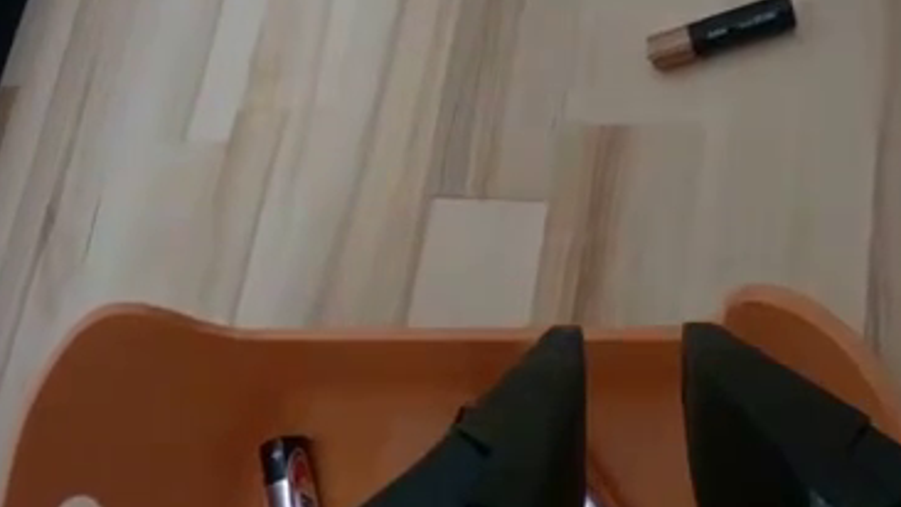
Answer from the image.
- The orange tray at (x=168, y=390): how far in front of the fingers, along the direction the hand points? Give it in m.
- approximately 0.091m
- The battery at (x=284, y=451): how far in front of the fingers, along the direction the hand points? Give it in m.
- approximately 0.106m
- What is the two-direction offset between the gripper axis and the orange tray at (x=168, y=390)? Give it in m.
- 0.114m left and 0.061m down
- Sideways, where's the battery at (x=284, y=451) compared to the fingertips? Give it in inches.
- 3.6in left
